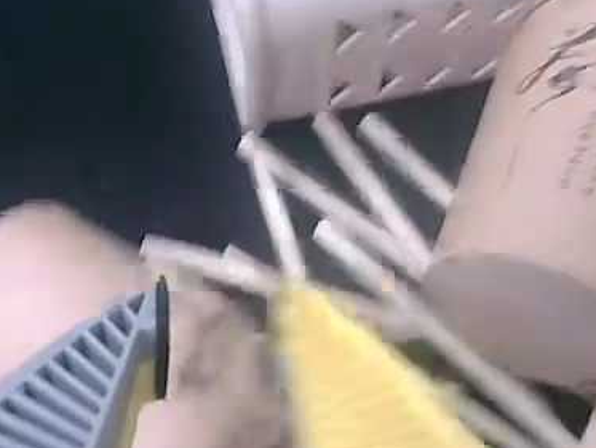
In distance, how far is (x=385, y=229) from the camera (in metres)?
0.240

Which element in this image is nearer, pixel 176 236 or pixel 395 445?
pixel 395 445

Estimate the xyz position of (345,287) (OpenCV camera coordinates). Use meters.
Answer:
(0.015, 0.020, 0.233)

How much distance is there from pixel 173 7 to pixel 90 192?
0.086 meters

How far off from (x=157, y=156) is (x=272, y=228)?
50mm

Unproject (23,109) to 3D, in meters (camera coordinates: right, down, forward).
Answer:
(-0.101, -0.042, 0.259)

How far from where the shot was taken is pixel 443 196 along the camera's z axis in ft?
0.800

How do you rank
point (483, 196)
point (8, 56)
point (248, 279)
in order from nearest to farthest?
1. point (483, 196)
2. point (248, 279)
3. point (8, 56)

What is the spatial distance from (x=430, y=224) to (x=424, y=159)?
0.023 metres

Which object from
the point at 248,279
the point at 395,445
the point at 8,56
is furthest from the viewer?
the point at 8,56

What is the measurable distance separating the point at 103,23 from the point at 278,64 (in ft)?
0.303

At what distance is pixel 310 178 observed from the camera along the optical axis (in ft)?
0.812

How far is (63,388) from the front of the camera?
0.101 meters

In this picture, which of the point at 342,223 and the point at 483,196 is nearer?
the point at 483,196

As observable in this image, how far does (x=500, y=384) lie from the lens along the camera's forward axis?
21.3cm

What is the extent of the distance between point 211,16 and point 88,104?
0.199 ft

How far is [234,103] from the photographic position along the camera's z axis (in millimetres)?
264

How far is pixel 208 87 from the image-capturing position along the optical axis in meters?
0.266

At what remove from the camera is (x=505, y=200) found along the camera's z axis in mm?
184

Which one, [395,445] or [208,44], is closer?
[395,445]

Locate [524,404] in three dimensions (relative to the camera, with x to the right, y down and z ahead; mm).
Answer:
(63, 50, 213)

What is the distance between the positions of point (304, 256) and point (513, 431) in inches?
3.07

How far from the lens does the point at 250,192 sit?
24.8cm
